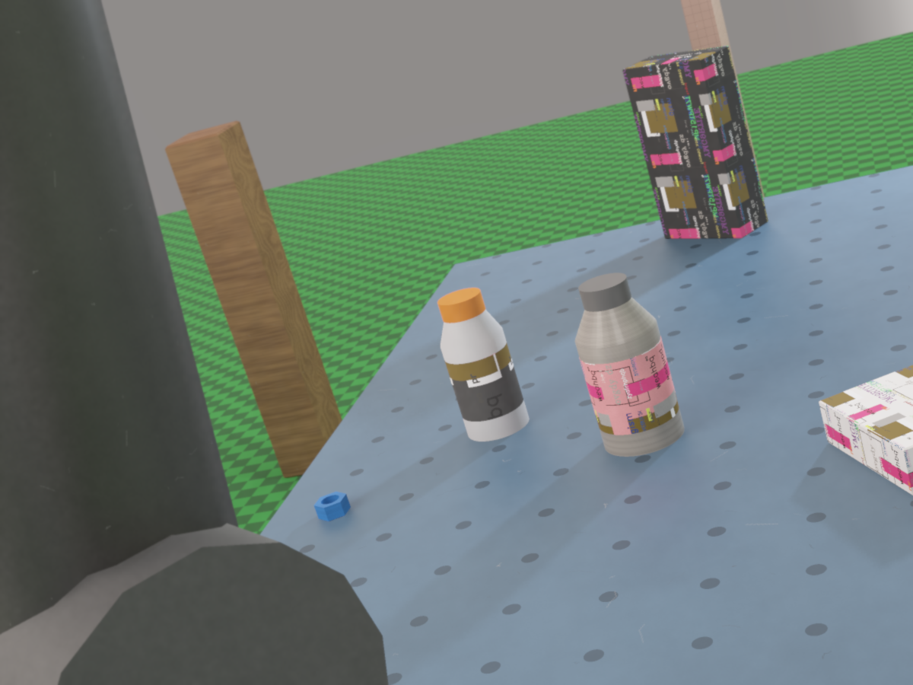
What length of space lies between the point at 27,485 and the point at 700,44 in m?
1.83

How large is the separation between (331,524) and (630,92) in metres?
0.53

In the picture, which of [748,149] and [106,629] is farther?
[748,149]

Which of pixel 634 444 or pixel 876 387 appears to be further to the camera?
pixel 634 444

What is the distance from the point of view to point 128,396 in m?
0.37

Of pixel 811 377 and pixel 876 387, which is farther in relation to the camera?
pixel 811 377

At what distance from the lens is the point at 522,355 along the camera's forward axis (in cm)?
109.0

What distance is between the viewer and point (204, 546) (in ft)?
1.20

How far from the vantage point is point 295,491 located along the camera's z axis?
962 mm

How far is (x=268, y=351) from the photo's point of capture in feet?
8.64

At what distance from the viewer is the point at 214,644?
1.213ft

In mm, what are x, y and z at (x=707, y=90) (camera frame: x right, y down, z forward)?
(209, -211, 1166)

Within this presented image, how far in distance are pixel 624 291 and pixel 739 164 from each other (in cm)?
40.7

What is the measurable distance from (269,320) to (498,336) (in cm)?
171.9

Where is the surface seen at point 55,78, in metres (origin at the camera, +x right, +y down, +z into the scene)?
(-0.101, -0.066, 0.351)

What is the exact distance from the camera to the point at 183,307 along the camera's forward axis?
170.77 inches

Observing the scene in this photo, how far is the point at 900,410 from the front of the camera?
0.75m
